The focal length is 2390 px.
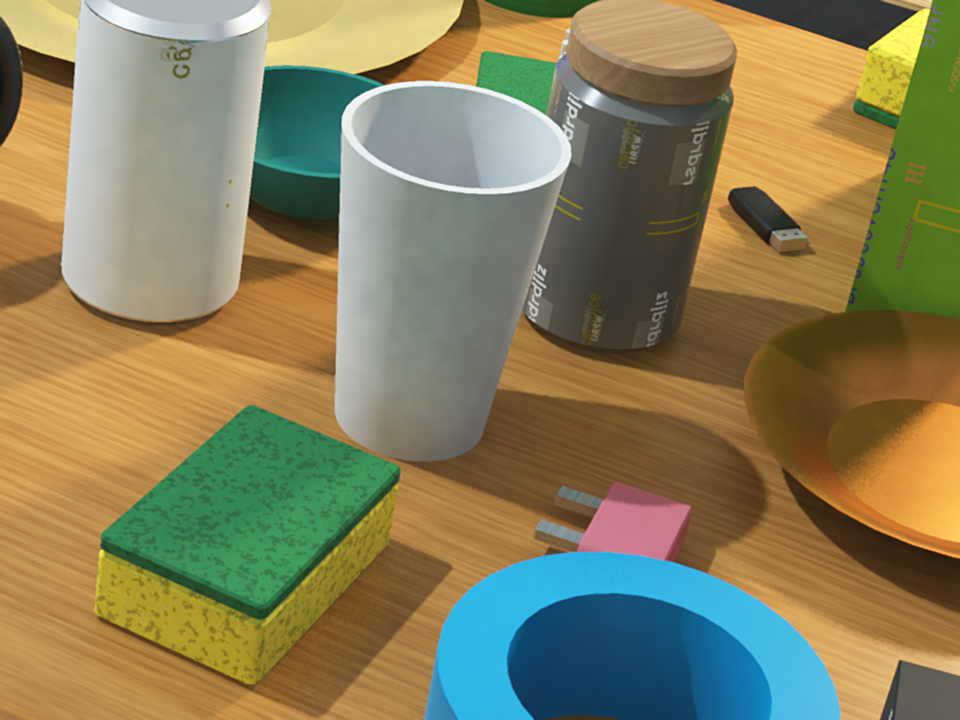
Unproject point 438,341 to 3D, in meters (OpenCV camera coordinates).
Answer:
(-0.014, -0.006, 0.794)

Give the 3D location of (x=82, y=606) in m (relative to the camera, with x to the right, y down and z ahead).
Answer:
(-0.123, 0.076, 0.735)

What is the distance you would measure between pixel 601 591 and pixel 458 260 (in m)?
0.130

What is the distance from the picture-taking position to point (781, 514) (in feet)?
2.737

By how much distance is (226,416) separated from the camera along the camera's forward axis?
83.2 centimetres

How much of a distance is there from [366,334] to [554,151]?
8.8cm

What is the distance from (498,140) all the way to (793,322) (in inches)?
7.16

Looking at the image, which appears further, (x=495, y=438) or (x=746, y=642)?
(x=495, y=438)

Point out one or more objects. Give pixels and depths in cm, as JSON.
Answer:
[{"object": "cup", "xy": [436, 258], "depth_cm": 77.2}, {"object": "can", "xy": [162, 154], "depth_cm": 83.0}]

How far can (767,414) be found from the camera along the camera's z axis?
85.3 centimetres

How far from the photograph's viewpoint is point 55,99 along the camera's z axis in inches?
39.61

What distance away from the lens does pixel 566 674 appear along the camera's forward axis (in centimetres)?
71.7

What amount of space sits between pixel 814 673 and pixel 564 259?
9.57 inches

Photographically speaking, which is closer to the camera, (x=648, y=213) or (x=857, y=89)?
(x=648, y=213)

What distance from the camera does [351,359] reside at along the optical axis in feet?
2.672

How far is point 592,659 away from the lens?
0.717 metres

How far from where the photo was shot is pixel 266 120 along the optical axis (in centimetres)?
98.7

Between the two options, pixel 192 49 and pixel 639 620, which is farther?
pixel 192 49
